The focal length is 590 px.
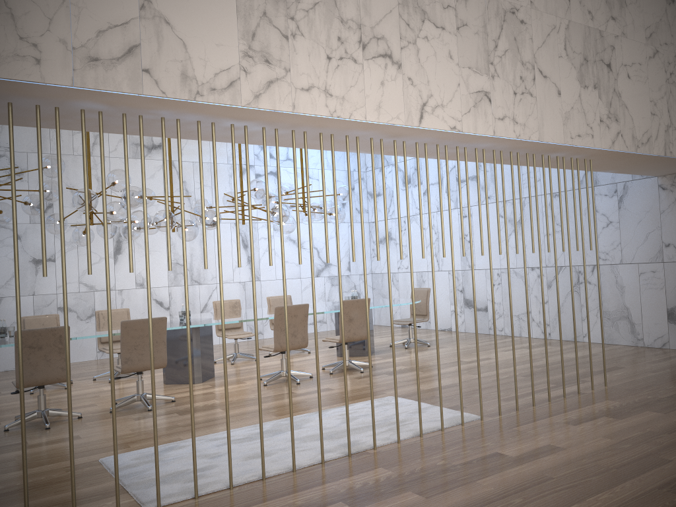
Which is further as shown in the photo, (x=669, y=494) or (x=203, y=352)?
(x=203, y=352)

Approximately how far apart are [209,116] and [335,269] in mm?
9830

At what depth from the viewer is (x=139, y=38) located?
3.43 meters

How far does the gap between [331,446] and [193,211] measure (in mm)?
4731

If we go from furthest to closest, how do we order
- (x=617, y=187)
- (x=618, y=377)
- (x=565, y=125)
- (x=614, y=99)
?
(x=617, y=187), (x=618, y=377), (x=614, y=99), (x=565, y=125)

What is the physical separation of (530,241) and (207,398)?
6371 mm

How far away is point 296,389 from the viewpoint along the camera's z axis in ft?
23.1

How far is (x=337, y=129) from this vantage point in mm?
4532

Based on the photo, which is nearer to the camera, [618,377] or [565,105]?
[565,105]

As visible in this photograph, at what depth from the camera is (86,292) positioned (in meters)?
10.7

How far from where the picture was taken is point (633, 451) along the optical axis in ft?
13.7

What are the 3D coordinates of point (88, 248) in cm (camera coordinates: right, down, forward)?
(-148, -3, 346)

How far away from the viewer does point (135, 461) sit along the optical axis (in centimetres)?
452

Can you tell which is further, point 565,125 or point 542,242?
point 542,242

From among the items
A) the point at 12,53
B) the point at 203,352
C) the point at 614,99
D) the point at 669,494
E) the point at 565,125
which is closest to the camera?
the point at 12,53

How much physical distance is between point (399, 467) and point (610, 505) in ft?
4.52

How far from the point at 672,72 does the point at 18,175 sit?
10.0 metres

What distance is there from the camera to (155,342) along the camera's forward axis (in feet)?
21.3

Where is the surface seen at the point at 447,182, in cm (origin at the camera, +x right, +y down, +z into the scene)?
(96, -62, 514)

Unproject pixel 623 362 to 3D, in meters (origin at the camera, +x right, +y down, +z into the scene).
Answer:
(3.70, 1.42, 7.58)

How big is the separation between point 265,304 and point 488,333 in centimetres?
469

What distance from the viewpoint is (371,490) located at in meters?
3.73

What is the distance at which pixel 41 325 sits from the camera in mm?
8282
